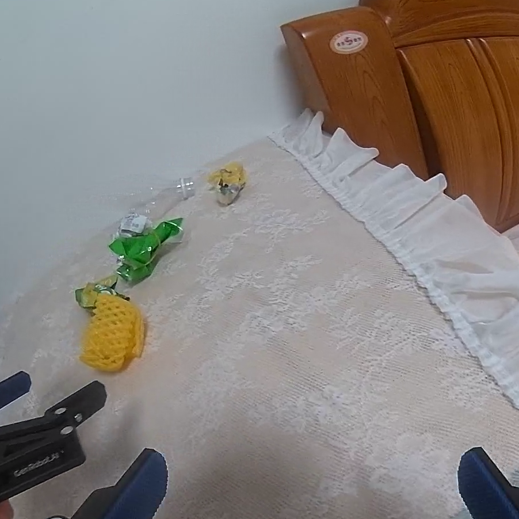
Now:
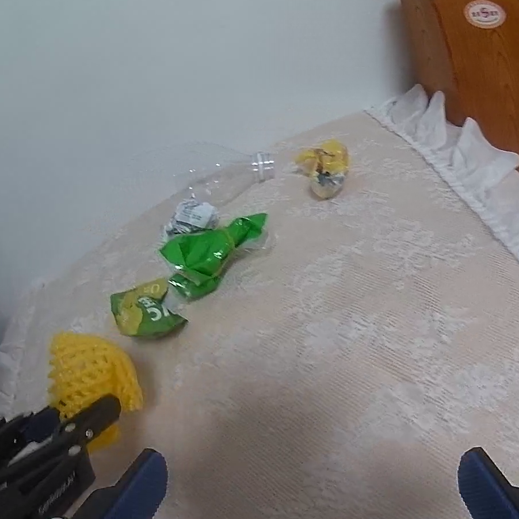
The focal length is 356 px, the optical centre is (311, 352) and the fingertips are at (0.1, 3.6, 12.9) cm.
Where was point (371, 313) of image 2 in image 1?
[247, 270]
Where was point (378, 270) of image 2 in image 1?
[256, 243]
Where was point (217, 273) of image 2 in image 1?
[149, 262]
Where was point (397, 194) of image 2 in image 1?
[277, 193]
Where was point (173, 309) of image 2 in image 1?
[120, 292]
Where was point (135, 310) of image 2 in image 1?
[92, 293]
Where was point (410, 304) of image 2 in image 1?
[274, 260]
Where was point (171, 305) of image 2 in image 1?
[119, 290]
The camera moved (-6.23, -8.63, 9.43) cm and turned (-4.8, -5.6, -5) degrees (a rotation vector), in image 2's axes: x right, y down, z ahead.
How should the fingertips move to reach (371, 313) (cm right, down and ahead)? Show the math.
Match in image 1: (247, 270)
Lens distortion: small
Without the rotation = (247, 270) rotated by (4.8, 5.6, 5) degrees = (290, 235)
Disparity in x = 290 - 371 = -81 px
Pixels from centre = 290 - 311 = -21 px
Depth = (focal length * move right - pixels from centre * move ahead) / disparity = (356 * (-6.23) - (-21) * 9.43) / (-81) = (-2217.88 - (-198.03)) / (-81) = -2019.85 / (-81) = 24.9 cm
Right of the camera = (x - centre x) * depth / focal length = (371 - 311) * 24.9 / 356 = 4.2 cm
Down from the camera = (y - centre y) * depth / focal length = (313 - 352) * 24.9 / 356 = -2.7 cm
From the fingertips = (right, down, depth) - fingertips = (4.2, -2.7, 24.9) - (0.1, 3.6, 12.9) = (4.1, -6.3, 12.0) cm
If I closed now, would that point be between the fingertips? no
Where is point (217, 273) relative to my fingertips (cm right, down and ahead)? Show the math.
Match in image 1: (149, 262)
Lens distortion: too large to triangulate
Depth ~ 29.0 cm
Right of the camera ~ -8.0 cm
Down from the camera ~ -6.7 cm
From the fingertips = (right, down, depth) - fingertips = (-8.0, -6.7, 29.0) - (0.1, 3.6, 12.9) = (-8.1, -10.3, 16.1) cm
If I closed now, would that point be between the fingertips? no
